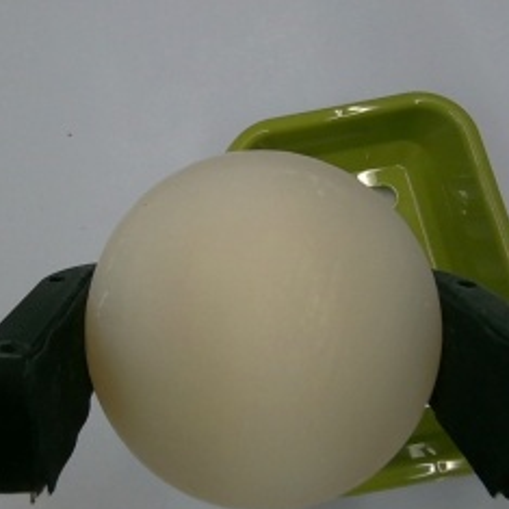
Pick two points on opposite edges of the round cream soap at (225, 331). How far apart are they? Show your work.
Physical size: about 6.0 cm
Edges: (87, 331), (438, 331)
Apparent size = 438 - 87 = 351 px
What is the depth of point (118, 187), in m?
0.21
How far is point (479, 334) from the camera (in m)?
0.07
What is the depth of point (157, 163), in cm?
21.2
